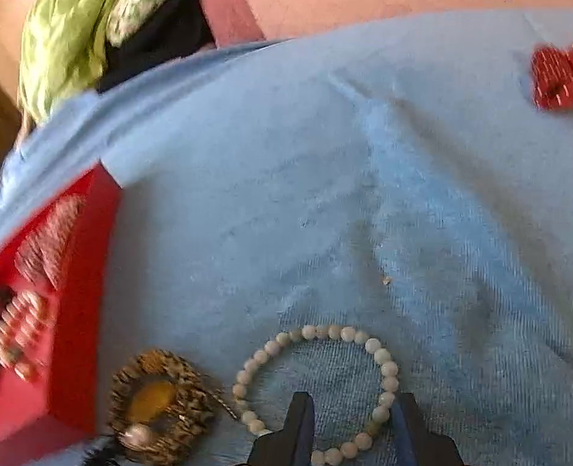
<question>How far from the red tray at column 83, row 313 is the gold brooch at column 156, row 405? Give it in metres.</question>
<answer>0.094 metres</answer>
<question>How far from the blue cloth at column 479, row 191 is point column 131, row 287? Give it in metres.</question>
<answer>0.208 metres</answer>
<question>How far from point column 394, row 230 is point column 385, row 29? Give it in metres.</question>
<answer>0.308 metres</answer>
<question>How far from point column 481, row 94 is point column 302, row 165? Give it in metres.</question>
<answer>0.129 metres</answer>
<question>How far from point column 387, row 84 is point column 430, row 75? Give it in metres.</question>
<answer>0.034 metres</answer>
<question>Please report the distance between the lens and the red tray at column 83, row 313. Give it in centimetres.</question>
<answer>20.5 centimetres</answer>
